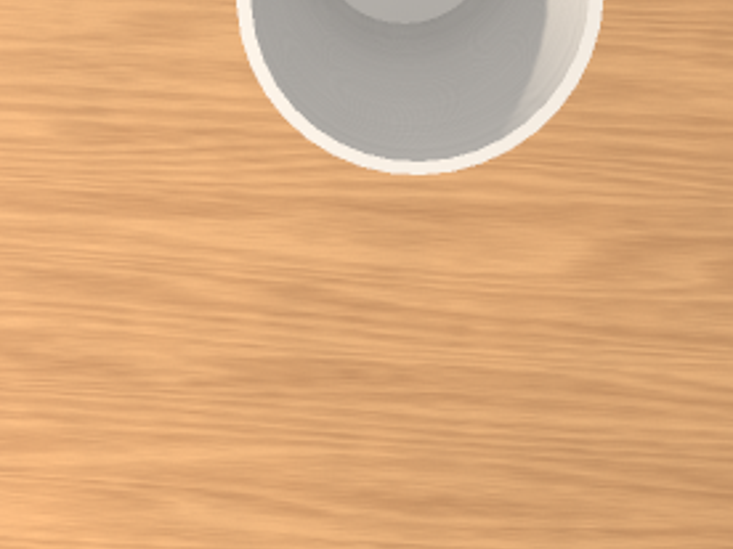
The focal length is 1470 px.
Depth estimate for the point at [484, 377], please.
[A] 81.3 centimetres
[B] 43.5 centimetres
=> B
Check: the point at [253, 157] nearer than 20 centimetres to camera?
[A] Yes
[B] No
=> B
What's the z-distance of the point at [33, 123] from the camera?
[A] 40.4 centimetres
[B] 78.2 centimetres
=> A
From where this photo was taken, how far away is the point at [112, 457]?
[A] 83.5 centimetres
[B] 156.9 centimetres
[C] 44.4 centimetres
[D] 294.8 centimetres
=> C
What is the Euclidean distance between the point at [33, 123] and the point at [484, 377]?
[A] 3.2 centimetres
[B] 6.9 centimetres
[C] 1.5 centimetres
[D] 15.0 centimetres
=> D
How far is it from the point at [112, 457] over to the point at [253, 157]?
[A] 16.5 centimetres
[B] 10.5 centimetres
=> B
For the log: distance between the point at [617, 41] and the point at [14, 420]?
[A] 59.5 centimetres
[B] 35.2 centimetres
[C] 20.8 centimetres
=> C
